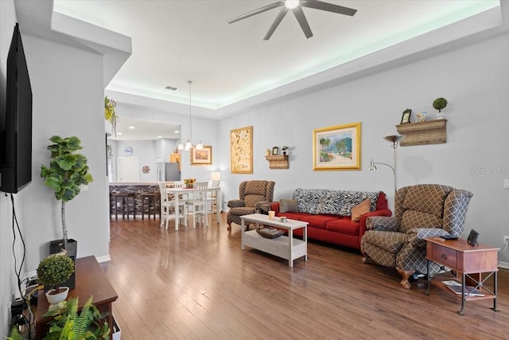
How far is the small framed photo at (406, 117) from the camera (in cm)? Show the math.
Endpoints: (407, 108), (405, 123)
True size: about 23.6 cm
Size in pixels = sqrt((407 - 405)^2 + (123 - 108)^2) = 15 px
Focal length: about 260 px
Depth = focal length * true size / size in pixels = 260 * 23.6 / 15 = 409.1 cm
